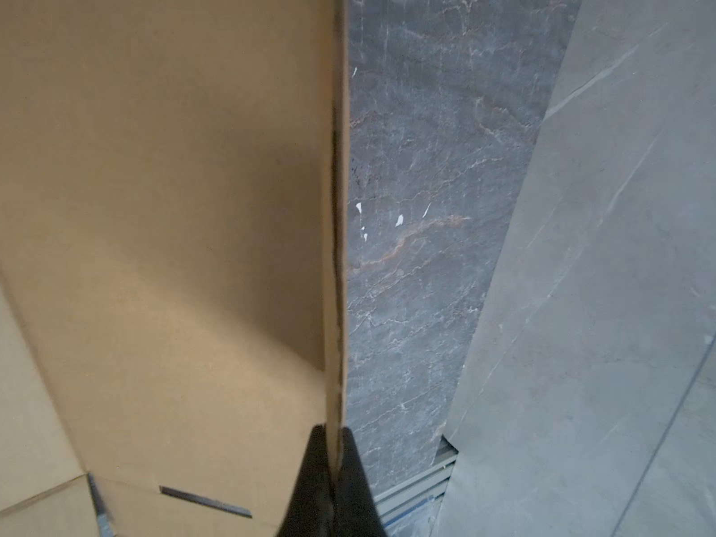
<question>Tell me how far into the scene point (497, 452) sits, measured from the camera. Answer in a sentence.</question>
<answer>The distance between the camera and point (497, 452) comes out to 449 mm.</answer>
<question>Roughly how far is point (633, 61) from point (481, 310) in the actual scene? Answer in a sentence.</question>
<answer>Taking depth into account, point (633, 61) and point (481, 310) are 298 mm apart.</answer>
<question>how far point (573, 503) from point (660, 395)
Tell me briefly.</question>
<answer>Point (573, 503) and point (660, 395) sit about 159 mm from each other.</answer>
